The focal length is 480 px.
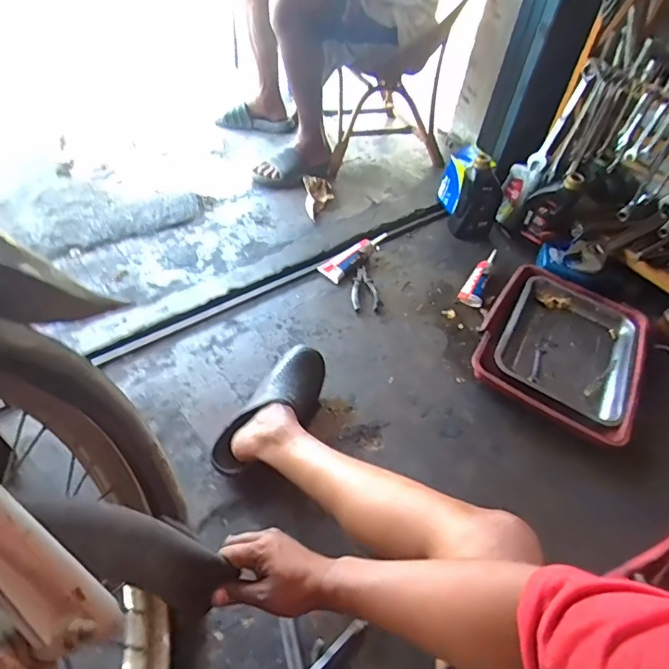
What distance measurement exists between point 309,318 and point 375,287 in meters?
0.195

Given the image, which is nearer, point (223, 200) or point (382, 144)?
point (223, 200)

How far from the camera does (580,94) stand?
3.696 ft

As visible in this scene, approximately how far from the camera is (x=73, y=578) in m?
0.346

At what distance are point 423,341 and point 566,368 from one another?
1.109ft

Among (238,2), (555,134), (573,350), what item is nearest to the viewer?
(573,350)

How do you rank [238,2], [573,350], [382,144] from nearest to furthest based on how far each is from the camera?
[573,350]
[382,144]
[238,2]

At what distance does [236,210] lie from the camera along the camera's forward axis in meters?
1.347

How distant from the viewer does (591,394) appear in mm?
1028

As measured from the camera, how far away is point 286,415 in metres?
0.791

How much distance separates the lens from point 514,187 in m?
1.362

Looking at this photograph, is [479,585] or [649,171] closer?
[479,585]

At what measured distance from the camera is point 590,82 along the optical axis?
1.111 metres

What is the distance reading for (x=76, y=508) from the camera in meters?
0.409

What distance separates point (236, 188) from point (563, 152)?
0.905 m

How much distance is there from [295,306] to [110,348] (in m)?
0.401

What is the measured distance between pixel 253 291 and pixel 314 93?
60.7 centimetres

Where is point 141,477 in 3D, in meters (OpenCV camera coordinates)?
(-0.223, 0.165, 0.554)

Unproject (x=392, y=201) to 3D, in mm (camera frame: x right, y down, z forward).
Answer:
(175, -398, 1441)

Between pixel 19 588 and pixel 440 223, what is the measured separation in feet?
4.231

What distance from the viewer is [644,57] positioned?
39.73 inches

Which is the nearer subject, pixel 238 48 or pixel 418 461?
pixel 418 461

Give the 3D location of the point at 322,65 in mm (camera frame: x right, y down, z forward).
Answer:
(-33, -720, 1284)
